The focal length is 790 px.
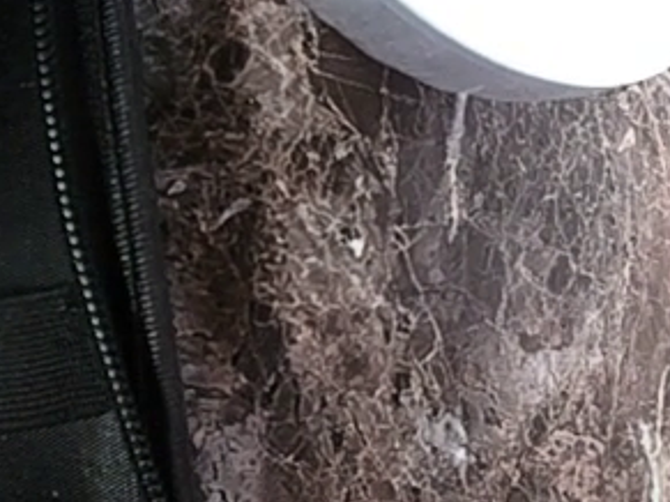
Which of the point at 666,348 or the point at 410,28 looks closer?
the point at 410,28

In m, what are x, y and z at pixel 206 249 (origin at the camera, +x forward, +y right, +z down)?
(0.171, -0.028, 0.000)

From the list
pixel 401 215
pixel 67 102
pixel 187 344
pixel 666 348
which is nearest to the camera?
pixel 67 102

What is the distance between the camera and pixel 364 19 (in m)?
0.131

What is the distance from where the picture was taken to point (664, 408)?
228 mm

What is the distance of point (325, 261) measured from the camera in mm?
183

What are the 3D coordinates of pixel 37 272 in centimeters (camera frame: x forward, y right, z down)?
(10.1, -4.0, 0.3)

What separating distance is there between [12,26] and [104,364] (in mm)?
50

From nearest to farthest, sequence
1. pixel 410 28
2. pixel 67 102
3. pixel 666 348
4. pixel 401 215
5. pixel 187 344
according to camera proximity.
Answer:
pixel 67 102, pixel 410 28, pixel 187 344, pixel 401 215, pixel 666 348

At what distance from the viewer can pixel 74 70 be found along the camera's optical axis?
0.306 feet

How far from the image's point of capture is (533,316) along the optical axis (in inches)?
8.15

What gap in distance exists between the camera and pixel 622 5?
139 millimetres

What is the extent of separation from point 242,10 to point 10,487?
119 mm

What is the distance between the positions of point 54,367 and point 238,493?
3.28 inches

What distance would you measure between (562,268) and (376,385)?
6.4 centimetres

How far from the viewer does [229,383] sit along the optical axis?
172mm

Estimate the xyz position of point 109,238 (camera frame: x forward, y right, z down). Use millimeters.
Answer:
(94, -28, -1)

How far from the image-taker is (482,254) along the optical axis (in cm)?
20.1

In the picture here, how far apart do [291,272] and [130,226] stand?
8.7 centimetres

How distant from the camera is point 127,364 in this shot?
93 mm

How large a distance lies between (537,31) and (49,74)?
8.1 cm

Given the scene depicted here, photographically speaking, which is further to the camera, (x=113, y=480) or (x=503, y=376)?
(x=503, y=376)

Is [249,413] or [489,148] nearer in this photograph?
[249,413]
